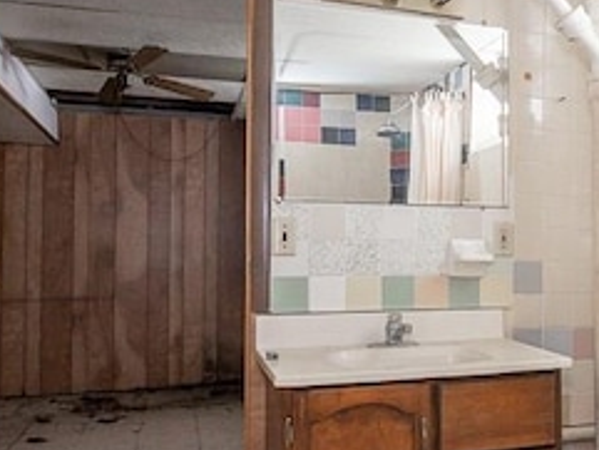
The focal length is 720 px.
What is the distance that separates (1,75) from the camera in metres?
4.24

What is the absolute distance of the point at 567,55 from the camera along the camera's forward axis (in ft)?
8.18

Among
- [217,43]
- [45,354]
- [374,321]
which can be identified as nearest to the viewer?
[374,321]

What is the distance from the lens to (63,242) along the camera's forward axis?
6004mm

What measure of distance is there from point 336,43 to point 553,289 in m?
1.11

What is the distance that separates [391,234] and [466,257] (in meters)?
0.26

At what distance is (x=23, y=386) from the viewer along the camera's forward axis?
587cm

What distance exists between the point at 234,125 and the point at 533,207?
13.2 ft

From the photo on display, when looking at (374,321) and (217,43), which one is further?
(217,43)

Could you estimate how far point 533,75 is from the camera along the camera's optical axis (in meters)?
2.48

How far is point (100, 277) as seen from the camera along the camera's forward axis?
5995mm

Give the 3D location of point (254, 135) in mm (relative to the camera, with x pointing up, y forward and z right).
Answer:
(275, 2431, -115)

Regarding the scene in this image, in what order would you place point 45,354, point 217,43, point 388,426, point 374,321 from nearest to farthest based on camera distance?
point 388,426 → point 374,321 → point 217,43 → point 45,354

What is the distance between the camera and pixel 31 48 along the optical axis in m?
4.75

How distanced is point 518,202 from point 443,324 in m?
0.51

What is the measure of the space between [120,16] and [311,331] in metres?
2.48

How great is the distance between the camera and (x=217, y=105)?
6.28m

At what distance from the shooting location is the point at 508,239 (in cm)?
242

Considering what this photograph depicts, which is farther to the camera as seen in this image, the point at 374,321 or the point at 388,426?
the point at 374,321

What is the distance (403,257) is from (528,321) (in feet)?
1.64

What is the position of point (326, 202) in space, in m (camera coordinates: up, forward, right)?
(0.07, 2.38, 0.11)

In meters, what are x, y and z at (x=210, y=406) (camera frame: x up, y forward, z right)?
(-1.35, 5.48, -0.61)

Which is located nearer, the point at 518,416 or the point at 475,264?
the point at 518,416
